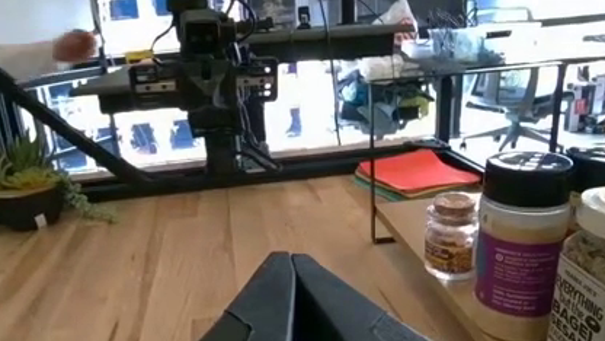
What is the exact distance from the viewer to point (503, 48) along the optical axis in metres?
2.436

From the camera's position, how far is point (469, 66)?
2.385m

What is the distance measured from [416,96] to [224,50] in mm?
2652

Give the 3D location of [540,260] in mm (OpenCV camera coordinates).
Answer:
(134, 51, 283)

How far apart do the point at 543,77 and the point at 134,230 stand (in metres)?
3.259

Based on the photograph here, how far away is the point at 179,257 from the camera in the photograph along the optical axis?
530mm

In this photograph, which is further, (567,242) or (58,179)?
(58,179)

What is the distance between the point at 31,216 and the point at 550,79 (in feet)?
11.081

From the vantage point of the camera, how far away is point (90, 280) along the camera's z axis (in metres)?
0.485

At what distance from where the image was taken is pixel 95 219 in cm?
65.2

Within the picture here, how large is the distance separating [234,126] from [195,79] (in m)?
0.192

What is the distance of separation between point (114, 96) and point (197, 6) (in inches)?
20.07

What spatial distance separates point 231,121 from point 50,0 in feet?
8.946

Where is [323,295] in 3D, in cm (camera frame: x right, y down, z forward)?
(0.3, 2.2, 8.2)

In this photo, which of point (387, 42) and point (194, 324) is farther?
point (387, 42)

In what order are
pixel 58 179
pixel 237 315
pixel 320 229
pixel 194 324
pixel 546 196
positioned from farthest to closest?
pixel 58 179
pixel 320 229
pixel 194 324
pixel 546 196
pixel 237 315

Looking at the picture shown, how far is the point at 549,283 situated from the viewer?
0.288 meters

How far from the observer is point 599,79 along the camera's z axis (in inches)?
148.56

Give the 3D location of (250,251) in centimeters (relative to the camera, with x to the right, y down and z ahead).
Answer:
(-6.0, 9.3, 53.6)

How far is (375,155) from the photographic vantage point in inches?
32.48

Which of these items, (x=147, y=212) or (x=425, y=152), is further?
(x=425, y=152)

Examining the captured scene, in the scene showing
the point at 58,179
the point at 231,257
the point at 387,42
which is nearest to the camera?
the point at 231,257

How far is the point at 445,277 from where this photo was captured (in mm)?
378
